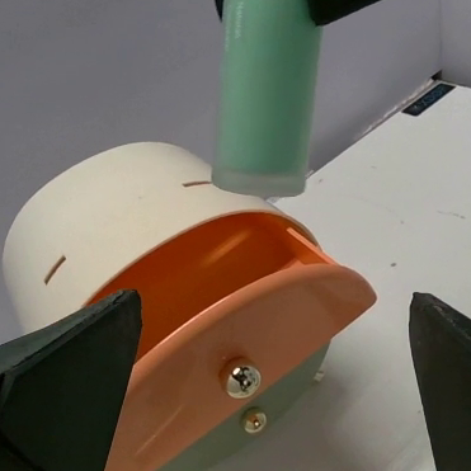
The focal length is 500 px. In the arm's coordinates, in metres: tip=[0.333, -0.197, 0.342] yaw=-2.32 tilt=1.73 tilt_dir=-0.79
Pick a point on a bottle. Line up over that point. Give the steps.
Bottle: pixel (264, 79)
Where the gripper would land: below the image
Offset right in the image ≈ 0.010 m
Offset up in the image ≈ 0.039 m
Image right, in the arm's axes = (cos(yaw), sin(yaw)) = (cos(-2.32), sin(-2.32)) = (-0.681, -0.732)
Image up, in the arm's axes = (-sin(yaw), cos(yaw)) = (0.732, -0.681)
Move = offset right × image right + offset up × image up = 0.010 × (-0.681, -0.732) + 0.039 × (0.732, -0.681) = (0.022, -0.034) m
Goal = tip + move = (0.333, -0.197) + (0.022, -0.034) = (0.355, -0.231) m
Length of the move = √(0.022² + (-0.034)²) = 0.040 m
Lined up before moving (within 0.02 m)? 0.040 ≥ 0.02, so no
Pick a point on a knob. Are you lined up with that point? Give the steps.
Knob: pixel (243, 380)
Where the gripper would land: below the image
Offset right in the image ≈ -0.048 m
Offset up in the image ≈ 0.056 m
Image right, in the arm's axes = (cos(yaw), sin(yaw)) = (cos(-2.32), sin(-2.32)) = (-0.681, -0.732)
Image up, in the arm's axes = (-sin(yaw), cos(yaw)) = (0.732, -0.681)
Move = offset right × image right + offset up × image up = -0.048 × (-0.681, -0.732) + 0.056 × (0.732, -0.681) = (0.074, -0.003) m
Goal = tip + move = (0.333, -0.197) + (0.074, -0.003) = (0.407, -0.200) m
Length of the move = √(0.074² + (-0.003)²) = 0.074 m
Lined up (within 0.02 m)? 0.074 ≥ 0.02, so no
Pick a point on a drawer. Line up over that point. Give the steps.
Drawer: pixel (212, 273)
Where the gripper would land: below the image
Offset right in the image ≈ -0.092 m
Offset up in the image ≈ 0.182 m
Image right, in the arm's axes = (cos(yaw), sin(yaw)) = (cos(-2.32), sin(-2.32)) = (-0.681, -0.732)
Image up, in the arm's axes = (-sin(yaw), cos(yaw)) = (0.732, -0.681)
Move = offset right × image right + offset up × image up = -0.092 × (-0.681, -0.732) + 0.182 × (0.732, -0.681) = (0.196, -0.057) m
Goal = tip + move = (0.333, -0.197) + (0.196, -0.057) = (0.529, -0.254) m
Length of the move = √(0.196² + (-0.057)²) = 0.204 m
Lined up before moving (within 0.02 m)? 0.204 ≥ 0.02, so no
